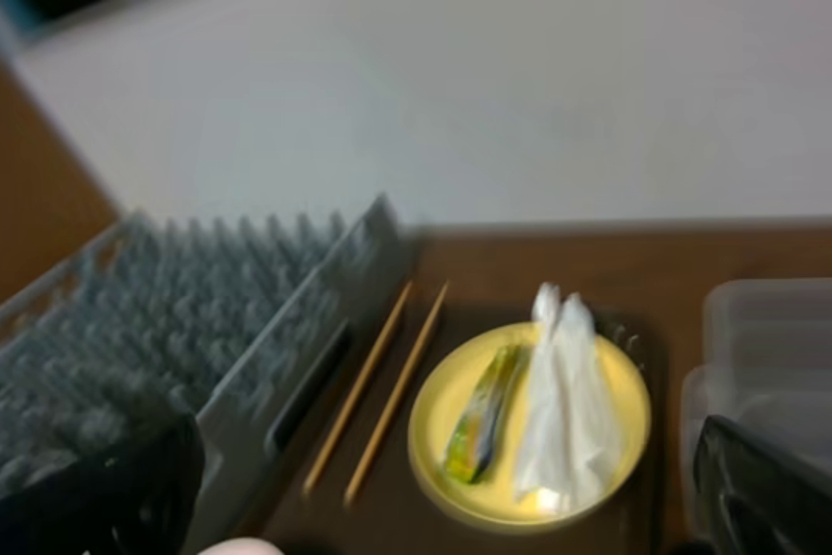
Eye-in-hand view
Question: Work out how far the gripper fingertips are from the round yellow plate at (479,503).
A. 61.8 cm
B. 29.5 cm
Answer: B

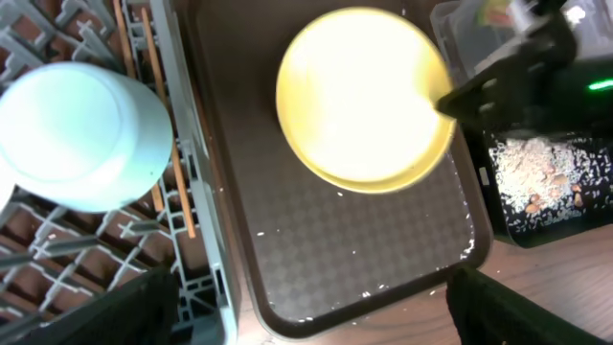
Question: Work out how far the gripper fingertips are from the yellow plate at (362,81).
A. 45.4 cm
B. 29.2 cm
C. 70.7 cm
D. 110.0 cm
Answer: B

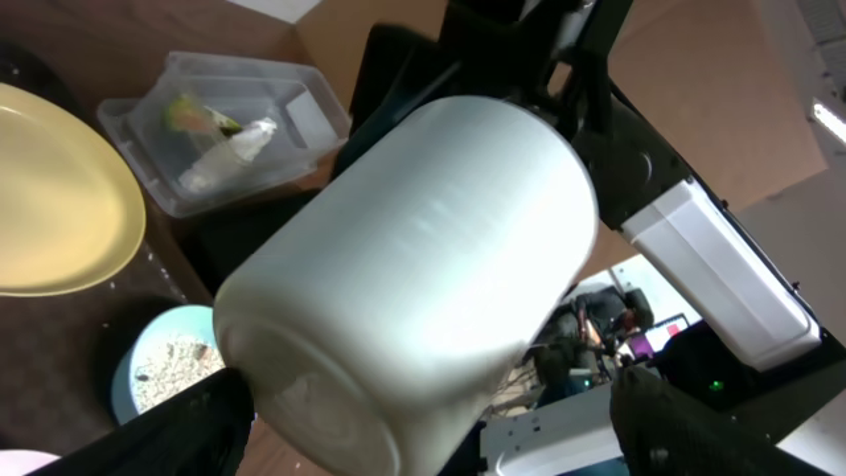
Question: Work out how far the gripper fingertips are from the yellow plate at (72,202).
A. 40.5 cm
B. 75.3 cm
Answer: A

